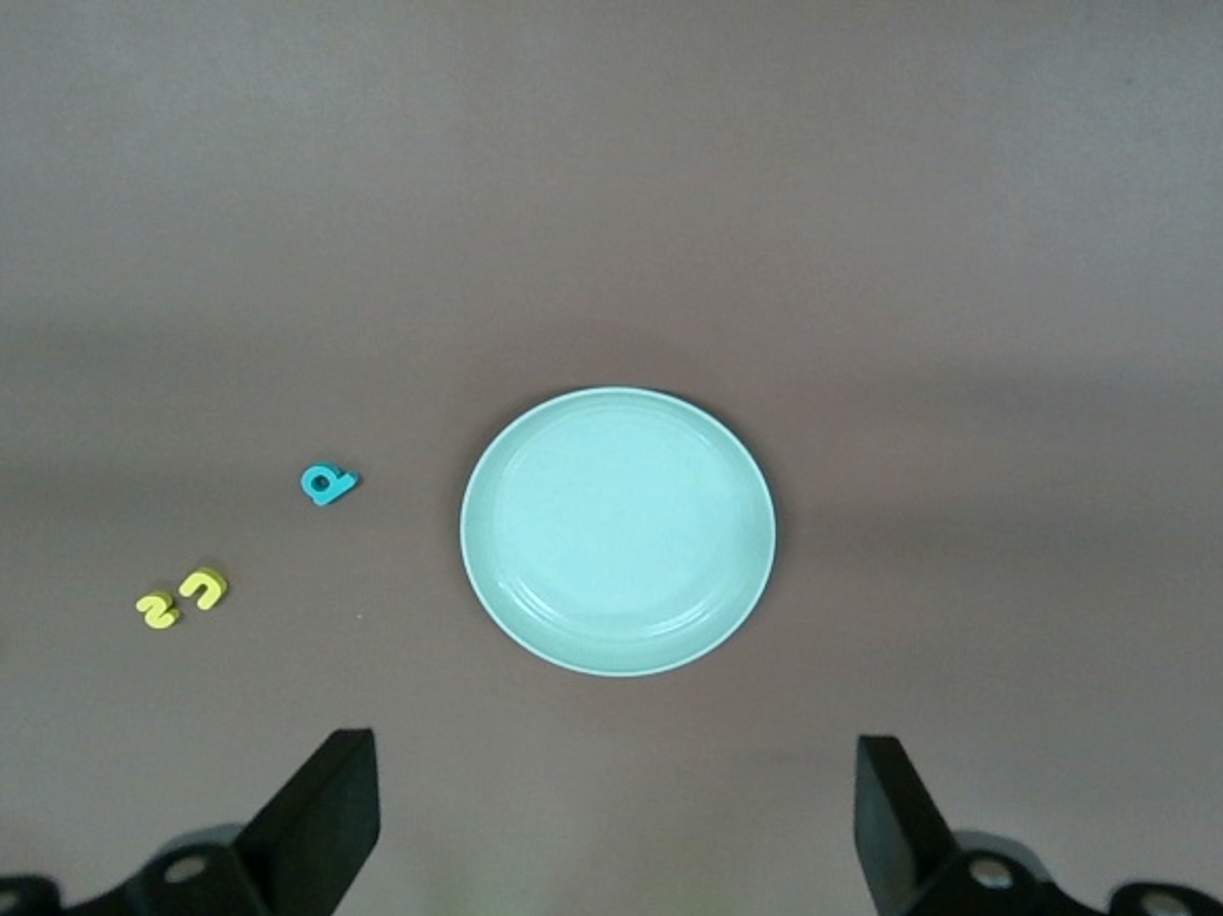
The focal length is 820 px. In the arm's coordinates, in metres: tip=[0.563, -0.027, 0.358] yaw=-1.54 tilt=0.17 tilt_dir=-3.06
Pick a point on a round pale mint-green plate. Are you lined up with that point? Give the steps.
Round pale mint-green plate: at (618, 515)
Spot straight below the gripper: (647, 395)
Error right in the picture ≈ -0.022 m
Error up in the picture ≈ -0.083 m
Picture right, in the arm's axes = (cos(yaw), sin(yaw)) = (cos(-1.54), sin(-1.54)) = (0.031, -1.000)
Picture up, in the arm's axes = (-sin(yaw), cos(yaw)) = (1.000, 0.031)
Move = error right · picture right + error up · picture up = -0.022 · (0.031, -1.000) + (-0.083) · (1.000, 0.031) = (-0.084, 0.019) m
Goal = tip + move = (0.563, -0.027) + (-0.084, 0.019) = (0.479, -0.008) m
Length of the move = √((-0.084)² + 0.019²) = 0.086 m
Lined up (within 0.02 m)? 0.086 ≥ 0.02, so no
